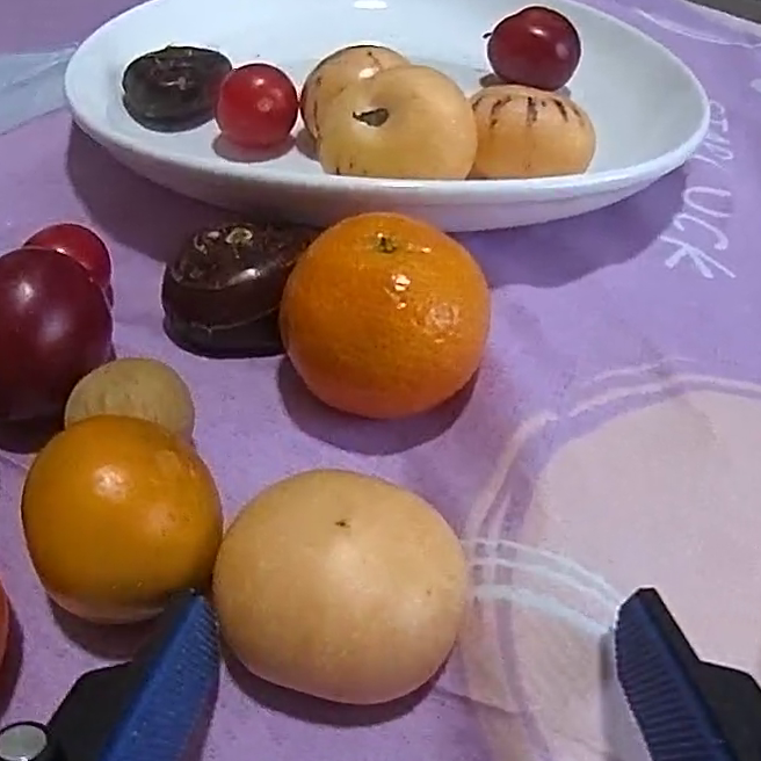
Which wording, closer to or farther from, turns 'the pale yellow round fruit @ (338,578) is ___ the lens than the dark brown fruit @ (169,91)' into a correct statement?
Closer to.
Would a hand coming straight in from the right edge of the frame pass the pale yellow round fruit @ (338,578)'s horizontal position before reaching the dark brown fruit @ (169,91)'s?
Yes.
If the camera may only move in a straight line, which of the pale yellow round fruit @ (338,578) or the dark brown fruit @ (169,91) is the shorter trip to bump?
The pale yellow round fruit.
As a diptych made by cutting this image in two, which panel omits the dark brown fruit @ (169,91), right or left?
Right.
